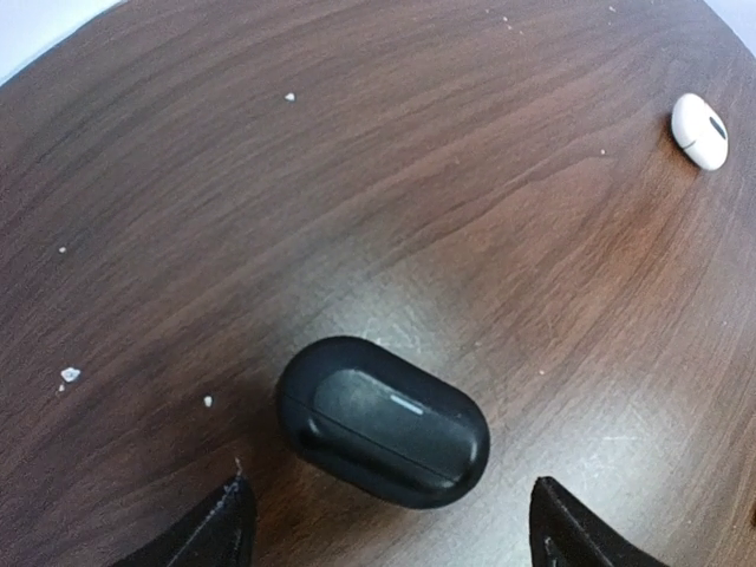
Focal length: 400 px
the black case at 363,414 lateral offset from jaws ... 0.8 cm left
remaining TCP advance to the black case at 363,414 ... 1.8 cm
